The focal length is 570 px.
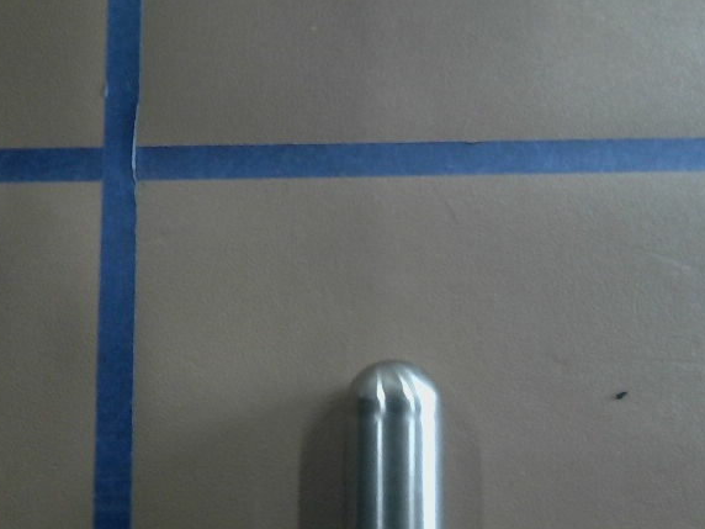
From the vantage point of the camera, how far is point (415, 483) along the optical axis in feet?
0.436

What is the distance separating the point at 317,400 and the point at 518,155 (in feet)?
0.289

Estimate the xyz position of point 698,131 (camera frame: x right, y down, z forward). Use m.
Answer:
(0.099, -0.038, 0.164)

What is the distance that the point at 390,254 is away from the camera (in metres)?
0.158

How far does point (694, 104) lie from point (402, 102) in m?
0.084

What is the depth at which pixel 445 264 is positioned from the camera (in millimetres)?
158

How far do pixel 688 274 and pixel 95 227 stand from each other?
0.540ft

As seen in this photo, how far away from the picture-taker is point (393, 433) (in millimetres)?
134

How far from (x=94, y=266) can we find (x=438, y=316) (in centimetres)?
9.5

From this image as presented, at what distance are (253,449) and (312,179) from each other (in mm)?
75

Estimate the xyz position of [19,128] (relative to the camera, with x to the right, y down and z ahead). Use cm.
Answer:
(-9.4, -3.8, 16.2)

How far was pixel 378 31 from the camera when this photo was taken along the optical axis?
6.58 inches

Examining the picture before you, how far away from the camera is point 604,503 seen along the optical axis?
150 millimetres

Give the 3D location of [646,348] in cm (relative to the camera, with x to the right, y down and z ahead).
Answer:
(8.0, 2.3, 15.6)

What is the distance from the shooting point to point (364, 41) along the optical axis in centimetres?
16.7

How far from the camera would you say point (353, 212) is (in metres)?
0.160

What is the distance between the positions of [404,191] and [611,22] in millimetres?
80

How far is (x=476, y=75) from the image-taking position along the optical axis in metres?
0.166
